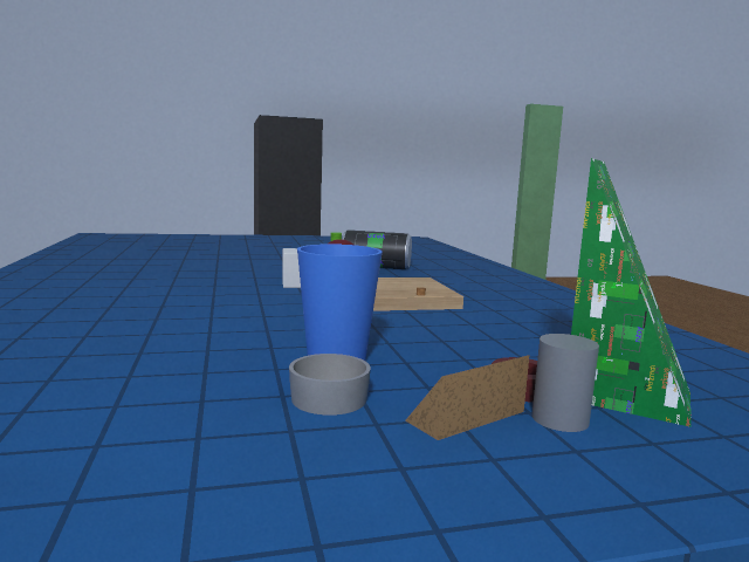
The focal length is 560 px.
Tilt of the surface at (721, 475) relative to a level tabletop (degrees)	0 degrees
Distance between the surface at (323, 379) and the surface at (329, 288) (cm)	7.6 cm
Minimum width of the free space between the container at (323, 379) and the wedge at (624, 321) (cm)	15.8 cm
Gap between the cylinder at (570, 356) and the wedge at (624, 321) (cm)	2.1 cm
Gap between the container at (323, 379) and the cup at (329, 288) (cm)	2.8 cm
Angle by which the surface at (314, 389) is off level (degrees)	86 degrees
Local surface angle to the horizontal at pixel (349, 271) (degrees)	84 degrees
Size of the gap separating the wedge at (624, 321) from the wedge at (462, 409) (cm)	4.8 cm
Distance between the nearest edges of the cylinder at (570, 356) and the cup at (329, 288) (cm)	15.0 cm
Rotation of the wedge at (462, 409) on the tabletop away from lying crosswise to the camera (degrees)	36 degrees
